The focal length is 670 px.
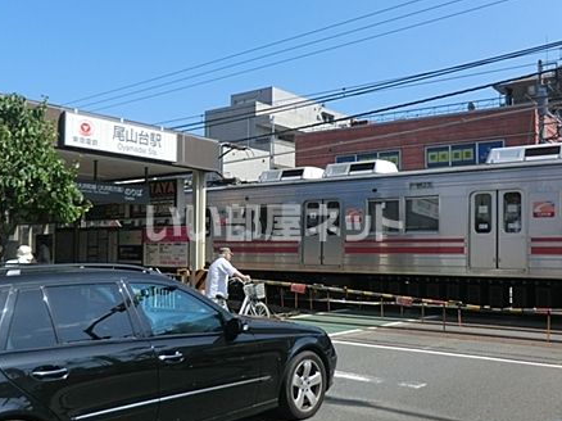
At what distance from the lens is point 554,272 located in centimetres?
1424

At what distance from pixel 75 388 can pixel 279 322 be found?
8.34ft

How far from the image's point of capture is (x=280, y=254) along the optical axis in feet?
59.6

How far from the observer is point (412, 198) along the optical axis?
16.1 meters

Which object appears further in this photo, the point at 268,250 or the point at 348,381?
the point at 268,250

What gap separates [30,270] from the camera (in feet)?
16.1

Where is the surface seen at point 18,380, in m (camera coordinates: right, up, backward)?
(-1.61, -1.04, -4.10)

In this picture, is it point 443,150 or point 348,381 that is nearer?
point 348,381

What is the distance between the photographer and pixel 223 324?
5.67 m

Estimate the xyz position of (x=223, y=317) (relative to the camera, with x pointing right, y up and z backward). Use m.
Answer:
(-0.49, -0.92, -5.74)

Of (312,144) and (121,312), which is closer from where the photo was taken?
(121,312)

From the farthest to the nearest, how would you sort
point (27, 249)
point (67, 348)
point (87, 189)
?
point (87, 189) > point (27, 249) > point (67, 348)

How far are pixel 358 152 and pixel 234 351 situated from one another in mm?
34130

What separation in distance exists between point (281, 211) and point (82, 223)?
5.47 m

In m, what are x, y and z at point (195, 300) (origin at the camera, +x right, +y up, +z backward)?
(-0.72, -0.76, -5.67)

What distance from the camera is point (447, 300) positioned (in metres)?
15.8

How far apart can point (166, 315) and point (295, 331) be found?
1.55 meters

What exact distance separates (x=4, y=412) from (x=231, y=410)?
6.78 ft

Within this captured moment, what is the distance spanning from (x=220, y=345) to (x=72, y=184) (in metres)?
4.60

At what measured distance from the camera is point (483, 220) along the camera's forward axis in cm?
1514

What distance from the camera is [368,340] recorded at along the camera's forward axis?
11.5 m

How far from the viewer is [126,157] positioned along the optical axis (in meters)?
12.4

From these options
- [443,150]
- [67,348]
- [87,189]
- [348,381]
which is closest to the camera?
[67,348]
